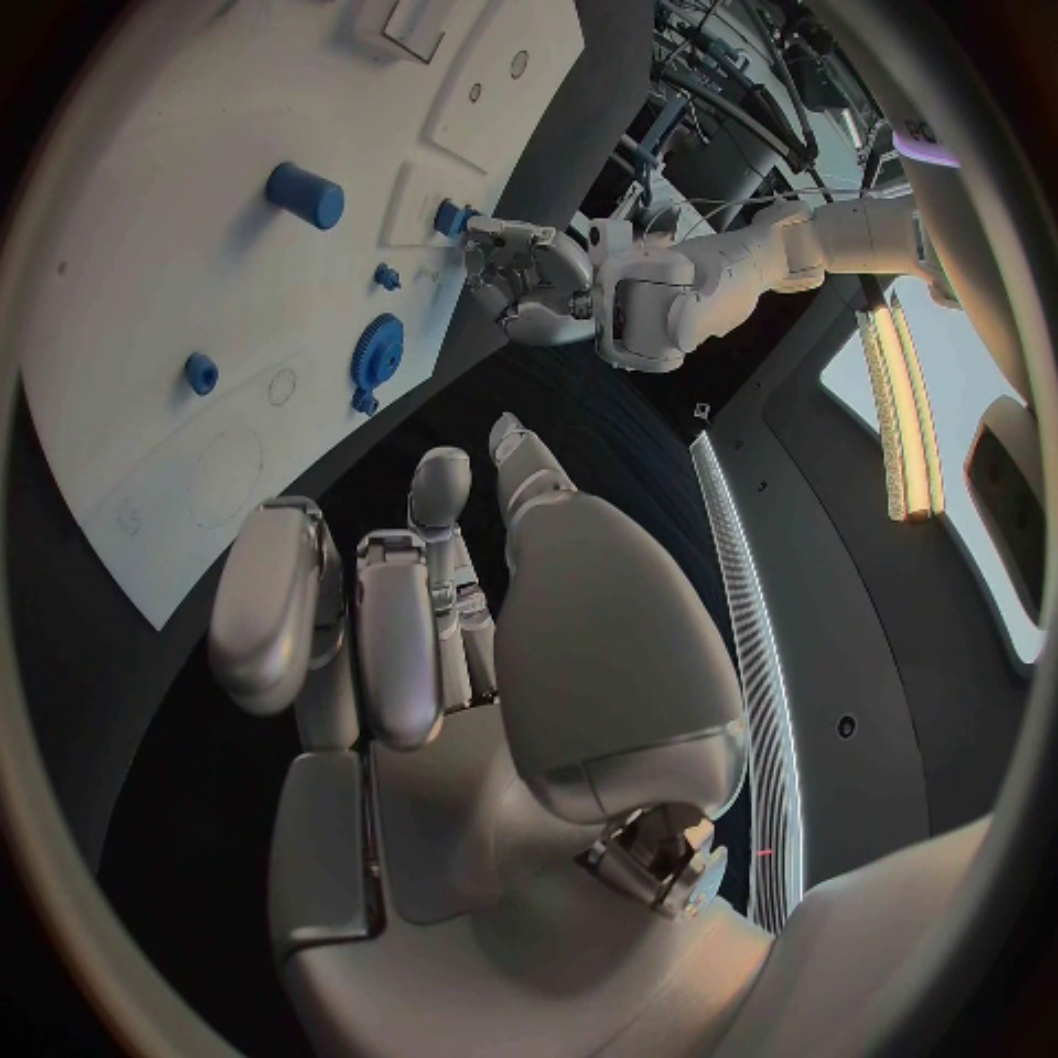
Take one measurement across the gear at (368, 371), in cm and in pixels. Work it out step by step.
Physical size: about 7.7 cm
Opposite edges: (353, 404), (396, 317)
Size in the image = sqrt((396 - 353)^2 + (404 - 317)^2) = 97 px
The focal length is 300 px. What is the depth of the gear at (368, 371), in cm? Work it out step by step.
Depth = focal length * physical size / size in the image = 300 * 7.7 / 97 = 23.8 cm
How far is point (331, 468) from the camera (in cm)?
29.2
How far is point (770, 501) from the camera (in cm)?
152.0
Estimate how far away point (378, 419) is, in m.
0.340
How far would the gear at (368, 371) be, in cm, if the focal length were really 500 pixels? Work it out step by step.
Depth = focal length * physical size / size in the image = 500 * 7.7 / 97 = 39.7 cm
